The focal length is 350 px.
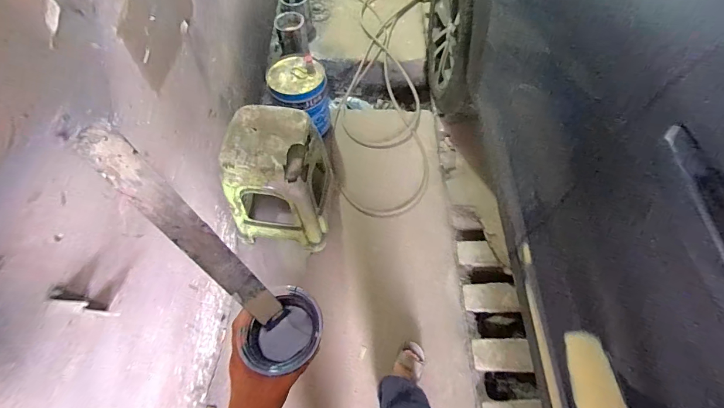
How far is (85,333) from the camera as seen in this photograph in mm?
708

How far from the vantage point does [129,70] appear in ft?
2.818

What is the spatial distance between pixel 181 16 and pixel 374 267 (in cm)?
113.1

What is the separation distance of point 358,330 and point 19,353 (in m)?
0.999

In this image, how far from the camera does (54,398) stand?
2.072 feet

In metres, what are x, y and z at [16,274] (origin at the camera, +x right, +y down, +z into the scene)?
(-0.557, 0.114, 0.565)

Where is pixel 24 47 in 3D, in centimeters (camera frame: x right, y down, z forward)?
(-59.2, -27.4, 61.4)

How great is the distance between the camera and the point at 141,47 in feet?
3.056

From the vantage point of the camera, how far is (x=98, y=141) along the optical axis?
0.889 feet

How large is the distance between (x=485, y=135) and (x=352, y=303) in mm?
823

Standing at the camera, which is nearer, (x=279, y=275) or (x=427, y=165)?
(x=279, y=275)

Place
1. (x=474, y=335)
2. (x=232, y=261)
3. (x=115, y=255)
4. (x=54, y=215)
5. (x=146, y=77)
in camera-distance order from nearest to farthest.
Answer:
(x=232, y=261) < (x=54, y=215) < (x=115, y=255) < (x=146, y=77) < (x=474, y=335)

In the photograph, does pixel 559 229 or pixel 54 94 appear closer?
pixel 54 94

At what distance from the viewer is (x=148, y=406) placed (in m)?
0.918

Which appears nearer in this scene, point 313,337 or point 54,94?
point 313,337

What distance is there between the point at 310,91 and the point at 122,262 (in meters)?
1.038

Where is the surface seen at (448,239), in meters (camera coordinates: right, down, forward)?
(0.381, 0.156, 1.543)

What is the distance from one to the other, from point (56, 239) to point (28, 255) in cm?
6.6

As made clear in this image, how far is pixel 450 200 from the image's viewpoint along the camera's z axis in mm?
1656

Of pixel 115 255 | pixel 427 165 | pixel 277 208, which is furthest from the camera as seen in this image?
pixel 427 165

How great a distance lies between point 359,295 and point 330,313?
0.139 meters

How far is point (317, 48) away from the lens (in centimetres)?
212.6

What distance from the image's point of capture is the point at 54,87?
0.671 m
